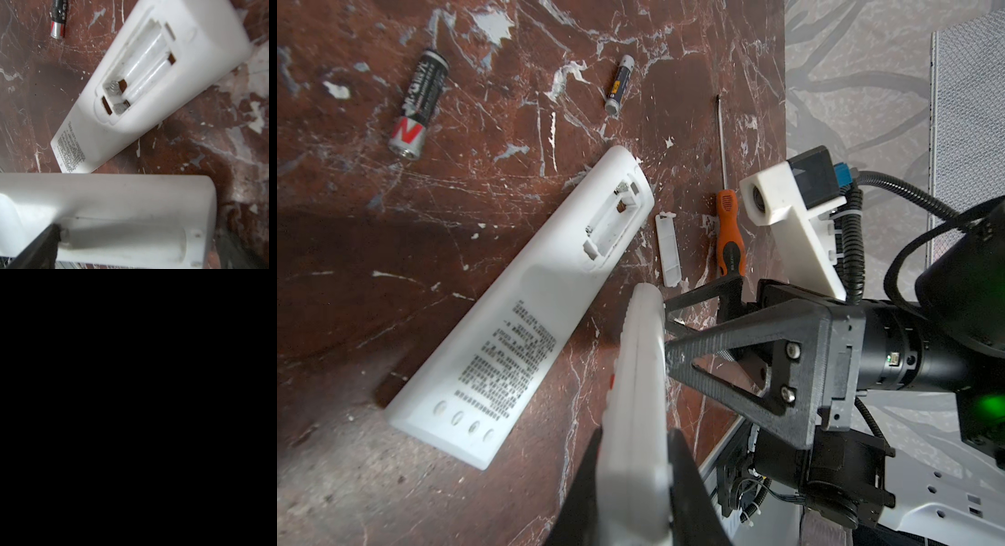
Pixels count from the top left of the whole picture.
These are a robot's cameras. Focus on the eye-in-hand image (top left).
With a tolerance of 2 inches, is the gripper pointed at the held remote at (106, 211)? Return JSON.
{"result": true}
